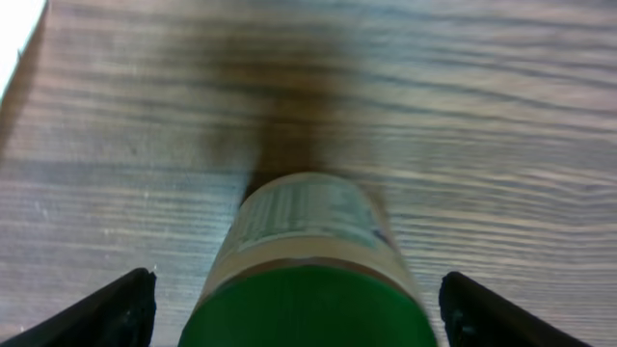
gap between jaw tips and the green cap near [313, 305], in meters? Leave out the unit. 0.04
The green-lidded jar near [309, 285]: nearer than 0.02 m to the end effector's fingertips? No.
